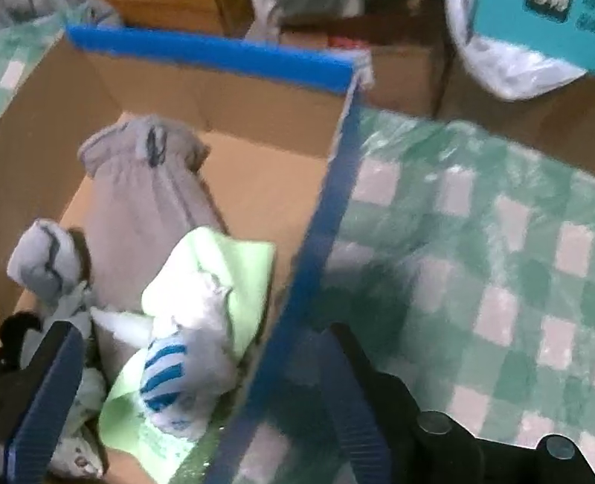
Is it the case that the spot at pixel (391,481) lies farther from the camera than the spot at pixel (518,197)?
Nope.
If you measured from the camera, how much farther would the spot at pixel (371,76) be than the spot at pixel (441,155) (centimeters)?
36.0 cm.
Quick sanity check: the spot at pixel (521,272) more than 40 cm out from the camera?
Nope.
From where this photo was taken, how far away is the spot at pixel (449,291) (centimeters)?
28.9 cm.
